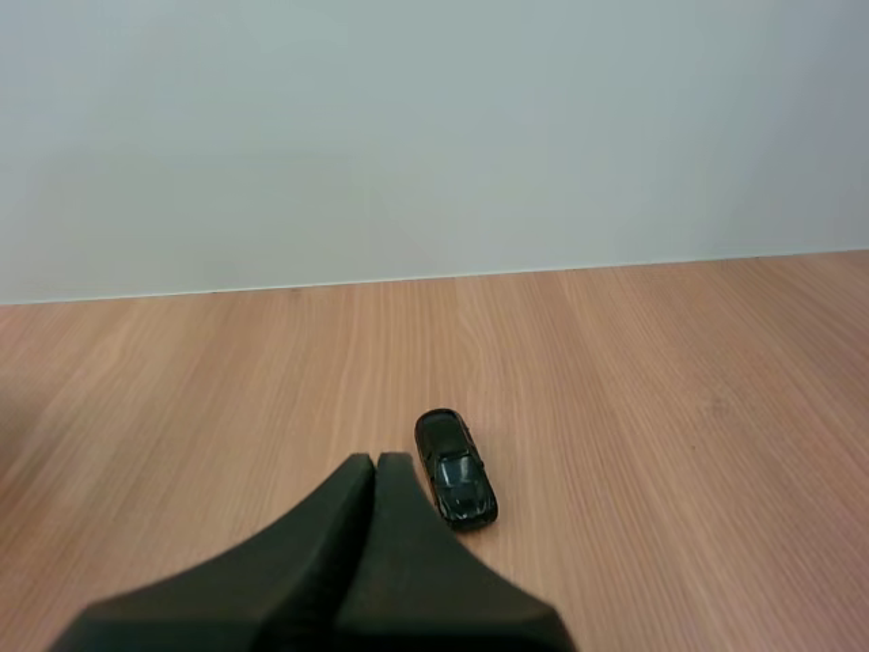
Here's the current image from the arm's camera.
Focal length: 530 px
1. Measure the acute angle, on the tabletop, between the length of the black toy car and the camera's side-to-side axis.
74°.
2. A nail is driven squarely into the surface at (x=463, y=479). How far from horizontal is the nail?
82°.
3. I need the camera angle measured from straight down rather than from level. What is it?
55°.
